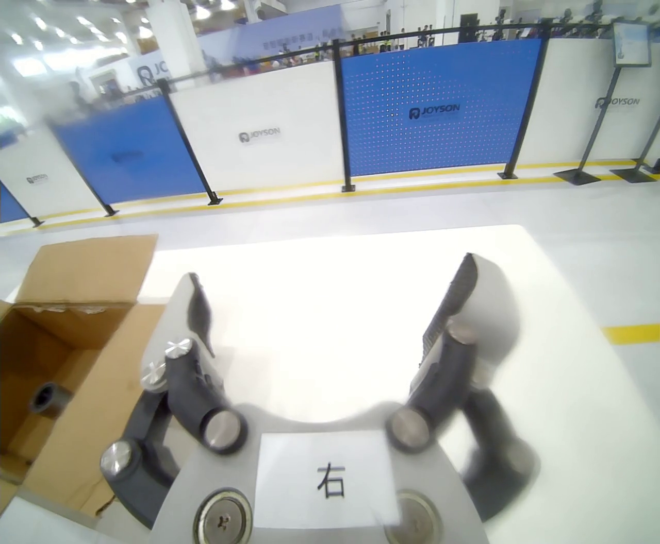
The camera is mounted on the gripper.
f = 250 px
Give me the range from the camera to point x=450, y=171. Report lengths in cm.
About 233.2 cm.

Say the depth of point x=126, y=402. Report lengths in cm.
It's 24.8 cm away.

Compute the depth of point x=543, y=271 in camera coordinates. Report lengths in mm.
Roughly 473 mm from the viewpoint.

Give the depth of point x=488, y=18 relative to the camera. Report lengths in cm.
About 165.1 cm from the camera.

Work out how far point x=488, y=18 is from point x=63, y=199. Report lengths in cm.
479.3 cm

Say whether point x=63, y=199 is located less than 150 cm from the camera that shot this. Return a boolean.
False

